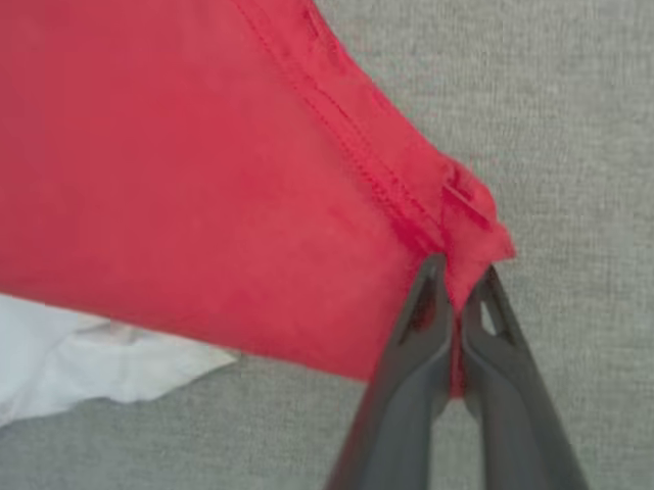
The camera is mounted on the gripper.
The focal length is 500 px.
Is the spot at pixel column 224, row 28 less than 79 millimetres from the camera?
no
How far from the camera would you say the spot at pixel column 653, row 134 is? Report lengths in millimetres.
The spot at pixel column 653, row 134 sits about 132 millimetres away.
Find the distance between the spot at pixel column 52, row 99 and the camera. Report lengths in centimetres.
About 17.3 centimetres from the camera.
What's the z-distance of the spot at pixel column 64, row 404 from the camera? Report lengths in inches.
Maybe 7.3 inches.
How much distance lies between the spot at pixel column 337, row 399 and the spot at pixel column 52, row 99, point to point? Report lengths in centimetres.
Best guess: 13.0 centimetres.
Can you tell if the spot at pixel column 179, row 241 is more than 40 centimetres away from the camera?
no
